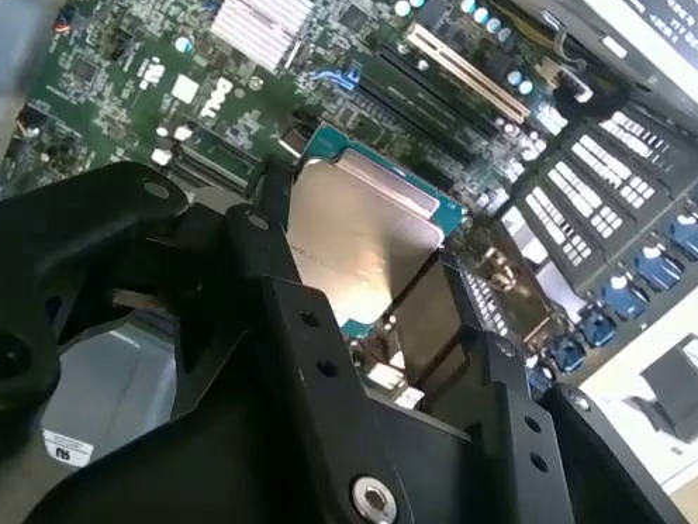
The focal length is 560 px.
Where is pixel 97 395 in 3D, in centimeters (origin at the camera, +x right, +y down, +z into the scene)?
(-16.6, 8.8, 36.5)

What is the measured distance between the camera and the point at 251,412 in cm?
7.7

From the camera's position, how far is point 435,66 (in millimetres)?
323

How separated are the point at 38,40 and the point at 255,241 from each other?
30.3 centimetres

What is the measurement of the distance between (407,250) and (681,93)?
130 mm

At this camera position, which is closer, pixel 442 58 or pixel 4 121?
pixel 442 58

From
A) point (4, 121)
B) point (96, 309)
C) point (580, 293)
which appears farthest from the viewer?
point (4, 121)

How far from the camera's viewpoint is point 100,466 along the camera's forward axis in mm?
61

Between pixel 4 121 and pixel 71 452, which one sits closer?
pixel 71 452

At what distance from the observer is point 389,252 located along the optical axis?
0.147m

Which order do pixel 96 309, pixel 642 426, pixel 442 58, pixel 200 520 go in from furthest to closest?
pixel 642 426
pixel 442 58
pixel 96 309
pixel 200 520

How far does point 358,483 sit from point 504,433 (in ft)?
0.110

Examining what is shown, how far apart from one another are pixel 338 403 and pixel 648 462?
59.8cm

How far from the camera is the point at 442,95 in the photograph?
0.333 meters

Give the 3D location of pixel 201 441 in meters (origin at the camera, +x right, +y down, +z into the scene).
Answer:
(-0.018, 0.022, 0.069)

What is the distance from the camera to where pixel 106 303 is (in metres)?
0.099

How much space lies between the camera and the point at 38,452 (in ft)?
0.202

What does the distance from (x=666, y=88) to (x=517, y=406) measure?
0.572 feet

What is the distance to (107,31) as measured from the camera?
30.8 centimetres

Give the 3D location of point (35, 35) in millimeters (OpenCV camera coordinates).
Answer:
(-185, -134, 320)

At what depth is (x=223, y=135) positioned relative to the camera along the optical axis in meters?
0.342

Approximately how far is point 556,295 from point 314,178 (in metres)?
0.197

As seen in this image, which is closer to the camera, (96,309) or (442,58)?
(96,309)
